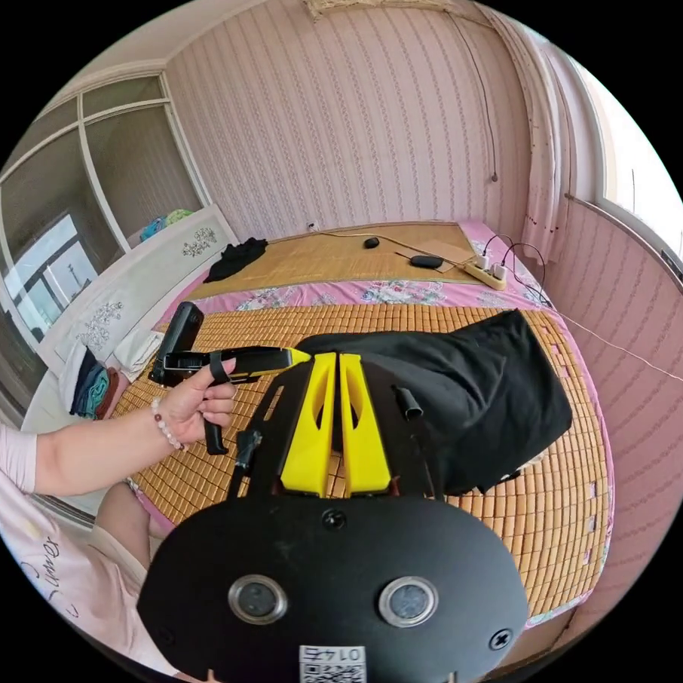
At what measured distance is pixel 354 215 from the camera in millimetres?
1290

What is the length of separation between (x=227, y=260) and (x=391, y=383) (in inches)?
60.82

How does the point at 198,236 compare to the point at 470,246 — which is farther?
the point at 198,236

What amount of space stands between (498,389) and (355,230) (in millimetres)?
1290

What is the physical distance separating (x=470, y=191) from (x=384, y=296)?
104.2 cm

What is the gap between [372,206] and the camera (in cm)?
121.4

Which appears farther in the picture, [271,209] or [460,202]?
[271,209]

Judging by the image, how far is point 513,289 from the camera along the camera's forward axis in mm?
563

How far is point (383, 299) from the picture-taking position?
0.65 metres

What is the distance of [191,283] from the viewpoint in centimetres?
121.2

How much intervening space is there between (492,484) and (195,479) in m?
0.56

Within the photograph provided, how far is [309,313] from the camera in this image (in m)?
0.68

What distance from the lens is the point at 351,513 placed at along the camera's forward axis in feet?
0.14

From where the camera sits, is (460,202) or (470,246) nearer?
(470,246)

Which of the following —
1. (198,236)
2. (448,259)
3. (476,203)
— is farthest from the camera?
(198,236)

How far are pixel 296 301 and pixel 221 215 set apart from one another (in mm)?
1406

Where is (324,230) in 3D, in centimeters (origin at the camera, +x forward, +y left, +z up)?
(139.1, 11.7, 79.5)

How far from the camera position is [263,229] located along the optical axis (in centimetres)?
149.4

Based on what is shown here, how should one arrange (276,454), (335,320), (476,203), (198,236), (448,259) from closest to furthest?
(276,454) → (335,320) → (448,259) → (476,203) → (198,236)

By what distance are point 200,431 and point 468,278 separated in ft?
2.74

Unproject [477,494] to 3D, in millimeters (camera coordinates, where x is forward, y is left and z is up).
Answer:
(240, -222, -239)

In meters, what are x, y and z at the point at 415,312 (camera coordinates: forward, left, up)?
(0.576, -0.209, 0.083)

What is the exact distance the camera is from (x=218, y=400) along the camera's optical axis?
217mm
